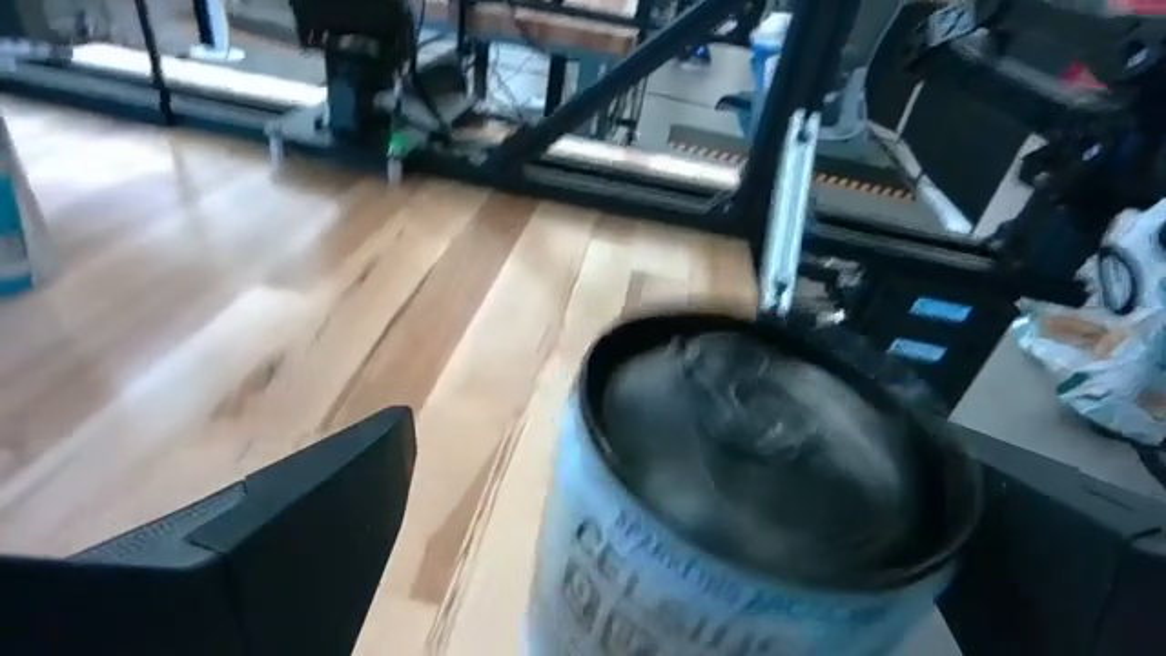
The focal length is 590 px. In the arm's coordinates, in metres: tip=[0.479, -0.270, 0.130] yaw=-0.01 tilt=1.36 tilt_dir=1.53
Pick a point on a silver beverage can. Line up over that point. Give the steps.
Silver beverage can: pixel (682, 574)
Spot straight below the gripper: (641, 434)
Offset right in the picture ≈ -0.001 m
Offset up in the picture ≈ -0.039 m
Picture right, in the arm's axes = (cos(yaw), sin(yaw)) = (cos(-0.01), sin(-0.01)) = (1.000, -0.010)
Picture up, in the arm's axes = (-sin(yaw), cos(yaw)) = (0.010, 1.000)
Move = offset right · picture right + offset up · picture up = -0.001 · (1.000, -0.010) + (-0.039) · (0.010, 1.000) = (-0.001, -0.039) m
Target = tip + move = (0.479, -0.270) + (-0.001, -0.039) = (0.478, -0.309) m
Distance to move = √((-0.001)² + (-0.039)²) = 0.039 m
Lined up before moving (within 0.02 m)? 0.039 ≥ 0.02, so no
